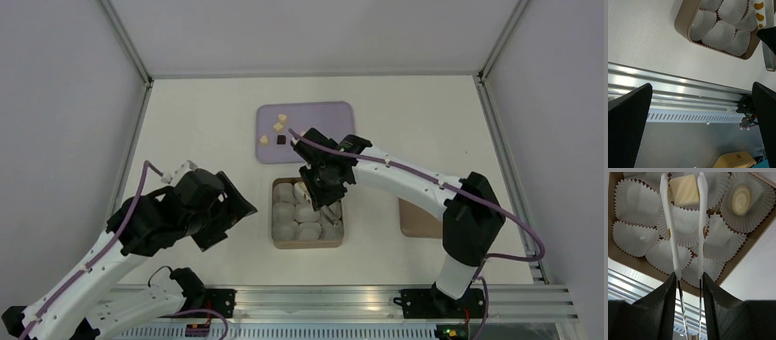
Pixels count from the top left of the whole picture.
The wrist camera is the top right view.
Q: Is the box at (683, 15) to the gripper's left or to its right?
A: Left.
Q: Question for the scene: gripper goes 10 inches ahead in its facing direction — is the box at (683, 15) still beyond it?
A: No.
